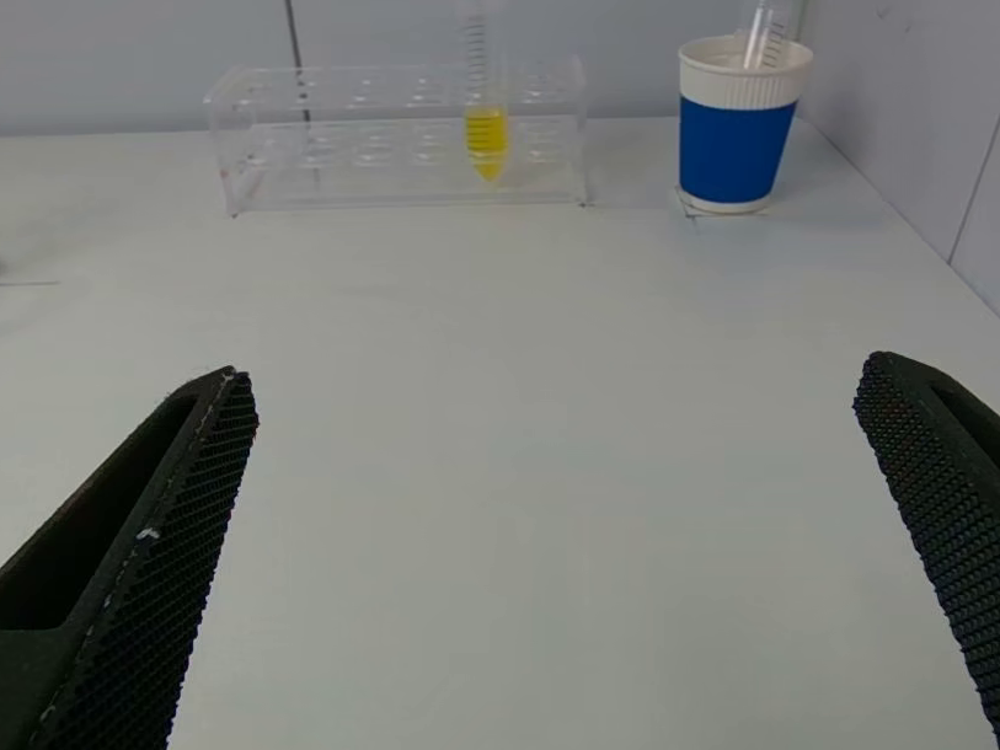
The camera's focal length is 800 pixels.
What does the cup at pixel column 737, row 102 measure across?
0.063 metres
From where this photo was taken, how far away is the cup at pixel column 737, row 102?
0.453 metres
